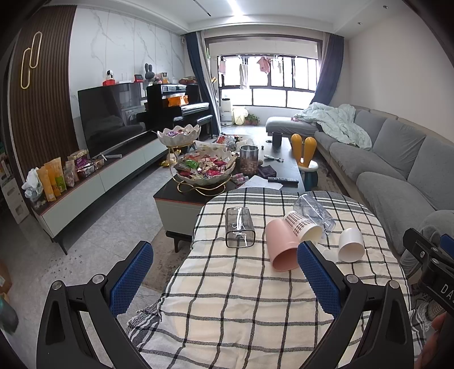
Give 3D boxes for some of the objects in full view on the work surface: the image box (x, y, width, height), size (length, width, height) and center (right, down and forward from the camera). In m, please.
1. clear plastic cup: [225, 207, 30, 41], [0.125, 0.072, 0.017], [0.034, 0.104, 0.445] m

